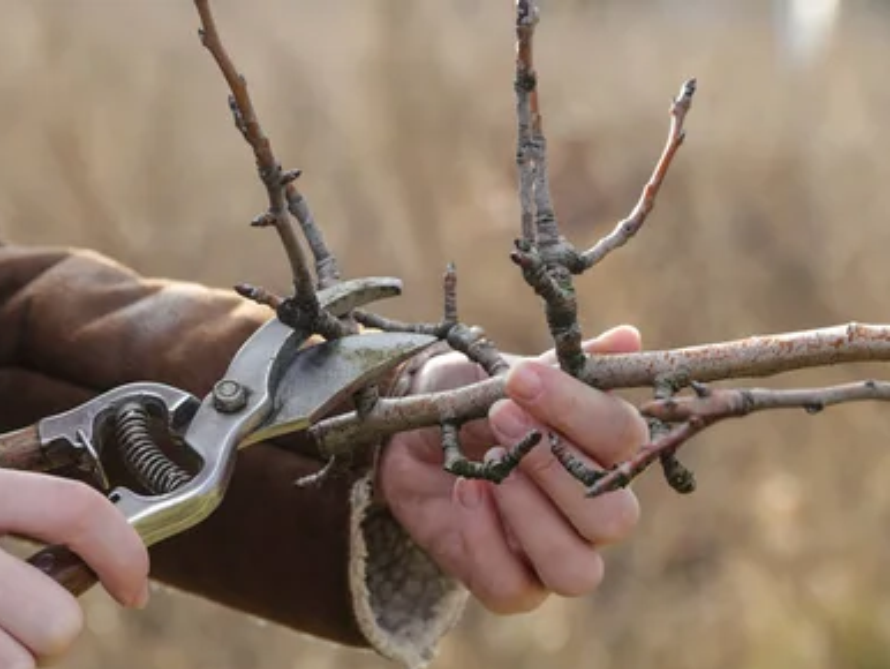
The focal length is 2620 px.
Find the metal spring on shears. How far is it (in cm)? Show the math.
Position in the image: (146, 453)
Opposite edges: (121, 409), (169, 492)
Apparent size = sqrt((169 - 121)^2 + (492 - 409)^2) = 96 px
Physical size ≈ 2.6 cm
Depth = focal length * physical size / apparent size = 2620 * 2.6 / 96 = 71.0 cm
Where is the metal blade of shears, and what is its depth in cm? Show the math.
Position in the image: (333, 377)
Opposite edges: (243, 441), (436, 337)
Apparent size = sqrt((436 - 243)^2 + (441 - 337)^2) = 219 px
Physical size ≈ 6.2 cm
Depth = focal length * physical size / apparent size = 2620 * 6.2 / 219 = 74.2 cm
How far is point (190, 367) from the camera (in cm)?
82.1
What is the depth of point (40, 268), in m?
0.865
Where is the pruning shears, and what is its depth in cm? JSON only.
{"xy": [192, 430], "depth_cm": 72.9}
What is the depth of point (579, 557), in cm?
76.2
